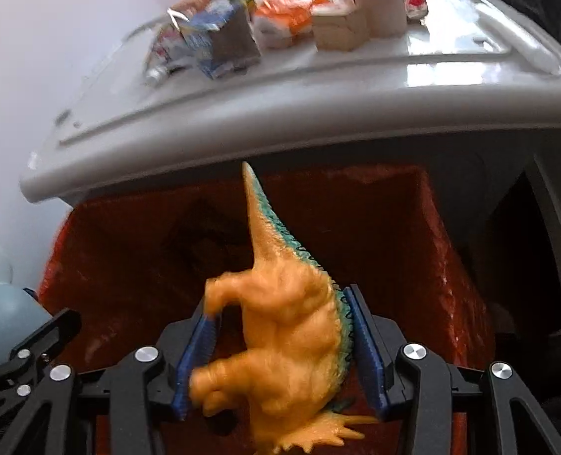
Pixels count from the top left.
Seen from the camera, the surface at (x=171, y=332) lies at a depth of 8.7 centimeters.
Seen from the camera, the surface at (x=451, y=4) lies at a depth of 24.6 centimeters.
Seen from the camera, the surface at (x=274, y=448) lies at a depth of 7.3 centimeters.
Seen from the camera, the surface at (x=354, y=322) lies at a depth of 9.7 centimeters.
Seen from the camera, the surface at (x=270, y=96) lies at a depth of 20.4 centimeters.
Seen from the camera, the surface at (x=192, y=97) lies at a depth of 24.1 centimeters.
